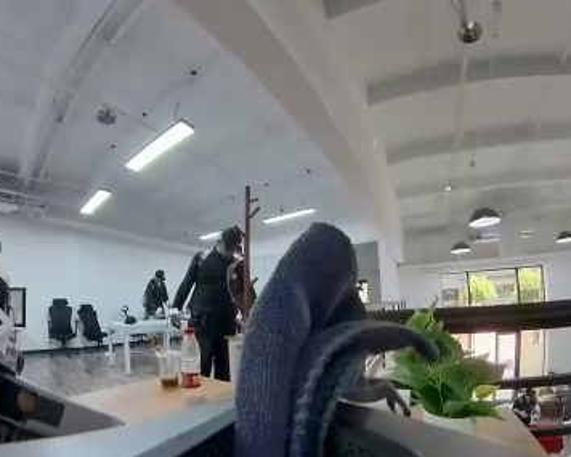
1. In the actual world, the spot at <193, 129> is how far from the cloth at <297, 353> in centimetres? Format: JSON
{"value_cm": 281}
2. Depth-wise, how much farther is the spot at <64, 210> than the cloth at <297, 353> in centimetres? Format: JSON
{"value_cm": 413}
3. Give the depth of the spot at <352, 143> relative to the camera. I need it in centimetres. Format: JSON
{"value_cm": 197}
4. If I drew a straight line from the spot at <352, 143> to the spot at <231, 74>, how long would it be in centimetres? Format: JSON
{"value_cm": 187}
